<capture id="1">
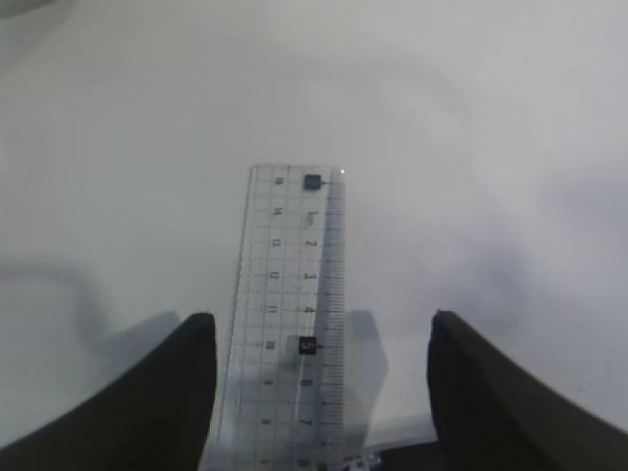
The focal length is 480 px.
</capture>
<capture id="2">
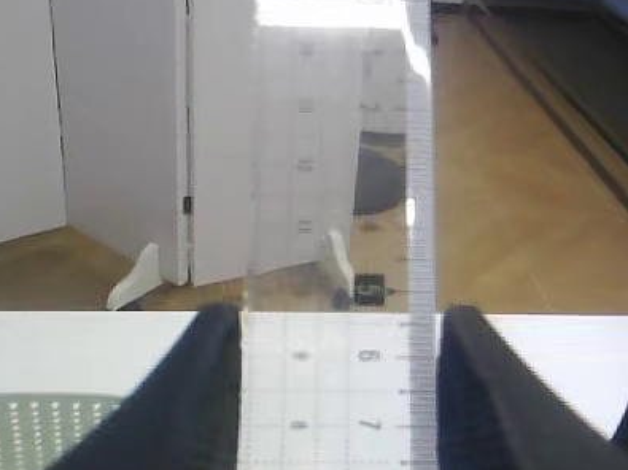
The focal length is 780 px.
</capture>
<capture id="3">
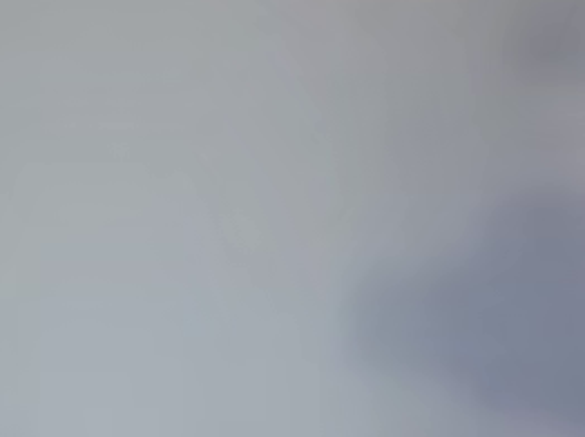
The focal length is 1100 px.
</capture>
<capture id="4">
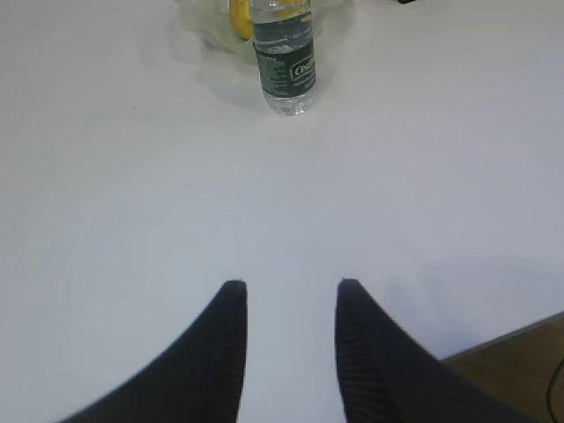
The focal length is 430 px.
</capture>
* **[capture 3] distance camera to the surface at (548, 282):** 0.33 metres.
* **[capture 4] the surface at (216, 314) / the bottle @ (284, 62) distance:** 0.36 metres.
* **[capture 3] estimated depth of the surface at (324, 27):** 0.35 metres.
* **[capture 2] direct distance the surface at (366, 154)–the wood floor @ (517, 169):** 2.78 metres.
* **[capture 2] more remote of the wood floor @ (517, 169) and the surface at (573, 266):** The wood floor @ (517, 169).
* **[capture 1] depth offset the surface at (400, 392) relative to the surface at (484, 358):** 0.05 metres.
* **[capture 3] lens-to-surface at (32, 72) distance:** 0.35 metres.
